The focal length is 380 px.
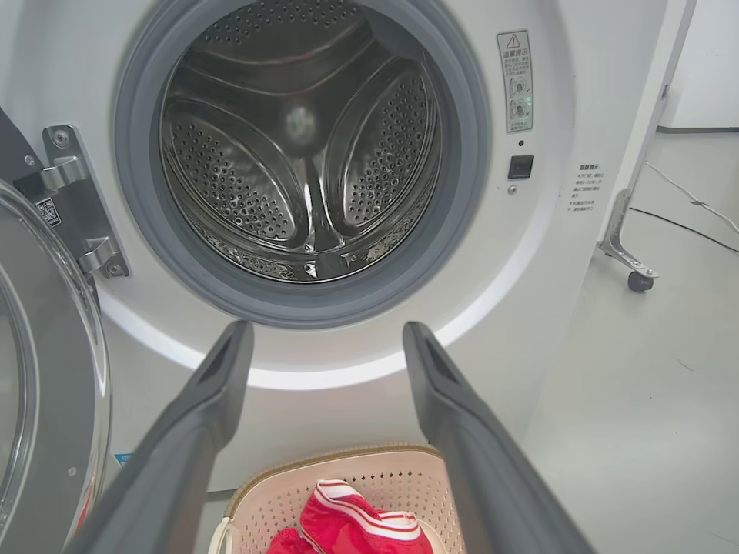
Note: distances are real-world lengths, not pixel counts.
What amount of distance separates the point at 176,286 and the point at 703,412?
0.978 metres

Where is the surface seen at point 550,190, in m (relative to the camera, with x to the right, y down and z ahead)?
(0.157, -0.075, 0.346)

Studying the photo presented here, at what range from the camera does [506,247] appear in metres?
0.376

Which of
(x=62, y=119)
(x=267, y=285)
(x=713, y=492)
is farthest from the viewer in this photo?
(x=713, y=492)

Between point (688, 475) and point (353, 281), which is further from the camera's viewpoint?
point (688, 475)

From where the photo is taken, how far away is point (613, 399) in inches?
29.97

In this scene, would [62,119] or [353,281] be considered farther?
[353,281]

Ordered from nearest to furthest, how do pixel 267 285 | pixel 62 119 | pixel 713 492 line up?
pixel 62 119, pixel 267 285, pixel 713 492

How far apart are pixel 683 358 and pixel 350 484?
87.5 centimetres

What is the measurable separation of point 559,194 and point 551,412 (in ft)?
1.678

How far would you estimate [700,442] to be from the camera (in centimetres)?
70.1

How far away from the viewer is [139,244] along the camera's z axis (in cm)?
31.8

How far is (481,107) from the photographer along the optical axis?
1.037 feet

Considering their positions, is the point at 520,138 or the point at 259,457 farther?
the point at 259,457

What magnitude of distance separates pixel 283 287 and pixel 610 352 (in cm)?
83.0

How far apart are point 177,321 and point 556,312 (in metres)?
0.392

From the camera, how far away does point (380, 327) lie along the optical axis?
406mm

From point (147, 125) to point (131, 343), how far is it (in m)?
0.205

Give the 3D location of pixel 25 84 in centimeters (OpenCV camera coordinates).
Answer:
(-24.0, -13.6, 24.1)

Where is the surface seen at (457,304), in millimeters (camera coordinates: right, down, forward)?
(92, 29, 405)

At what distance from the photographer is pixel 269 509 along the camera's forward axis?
410mm

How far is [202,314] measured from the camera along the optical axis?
0.364 meters

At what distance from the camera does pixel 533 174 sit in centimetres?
34.0
